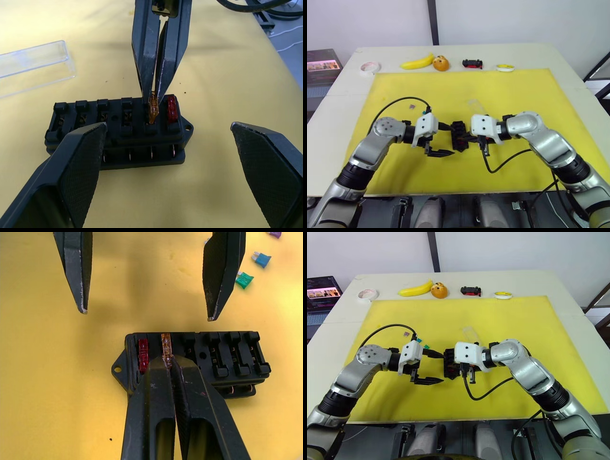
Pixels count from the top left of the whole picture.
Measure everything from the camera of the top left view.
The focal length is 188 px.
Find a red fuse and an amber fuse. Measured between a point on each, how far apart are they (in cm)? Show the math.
Red fuse: pixel (171, 109), depth ≈ 12.0 cm
Amber fuse: pixel (152, 110), depth ≈ 11.1 cm
Difference across the image ≈ 1.2 cm
Depth difference = 12.0 − 11.1 = 0.9 cm
Straight-line distance = √(difference across the image² + depth difference²) = √(1.2² + 0.9²) = 1.5 cm
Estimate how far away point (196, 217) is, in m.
0.109
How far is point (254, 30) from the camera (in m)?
0.233
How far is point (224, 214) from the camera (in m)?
0.106
